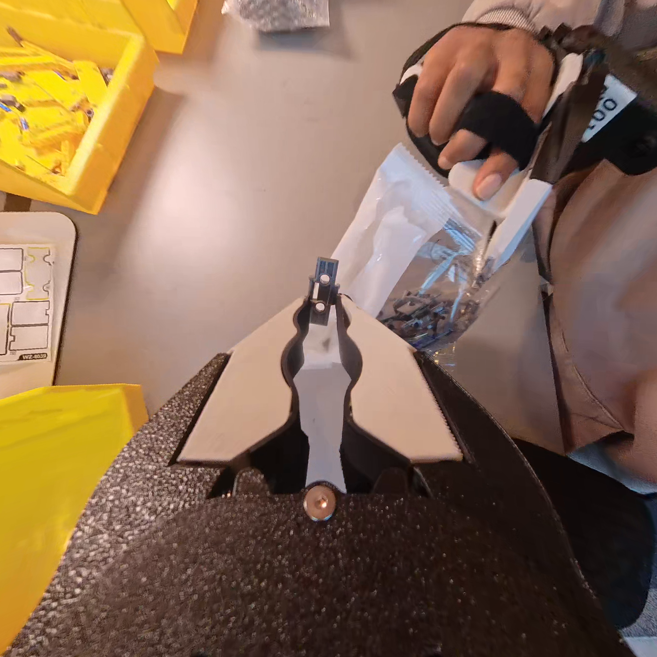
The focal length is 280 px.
How far from the camera would you say the surface at (52, 297) is? -> Somewhere near 29.5 cm.
does the white sticker sheet @ (25, 295) sit closer to the lens than the small grey metal bracket @ (324, 290) does
True or false? -> False.
How far off is the grey table @ (220, 170) from whoever took this picture? -> 32.9 cm, roughly.
Let me know whether the surface at (381, 319) is farther from the camera than 30 cm. True or false? -> False.
Which lies at a shorter distance from the camera: the surface at (116, 464) or the surface at (227, 54)? -> The surface at (116, 464) is in front.
